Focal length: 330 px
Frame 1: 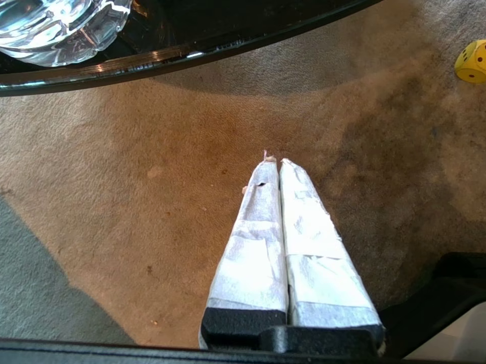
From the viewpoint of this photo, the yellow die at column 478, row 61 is 0.526 metres away.
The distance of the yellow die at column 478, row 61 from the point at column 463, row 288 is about 0.385 metres.
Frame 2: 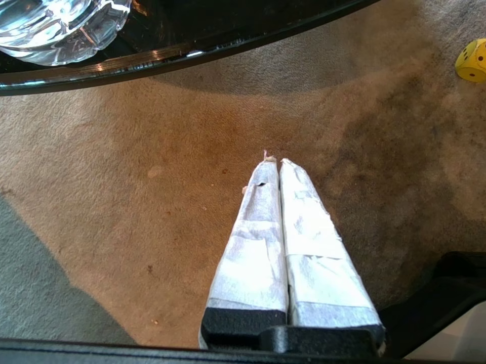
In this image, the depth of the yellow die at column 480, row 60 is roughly 0.526 metres.
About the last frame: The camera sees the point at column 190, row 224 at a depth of 0.595 metres.
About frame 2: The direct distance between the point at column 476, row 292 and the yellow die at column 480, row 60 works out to 0.396 metres.
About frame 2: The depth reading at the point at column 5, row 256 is 0.610 metres.
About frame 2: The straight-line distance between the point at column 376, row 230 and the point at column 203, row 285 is 0.326 metres.
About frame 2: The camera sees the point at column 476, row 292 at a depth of 0.329 metres.
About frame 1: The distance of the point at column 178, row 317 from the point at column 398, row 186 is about 0.464 metres.
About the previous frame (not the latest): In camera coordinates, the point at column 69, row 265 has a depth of 0.604 metres.
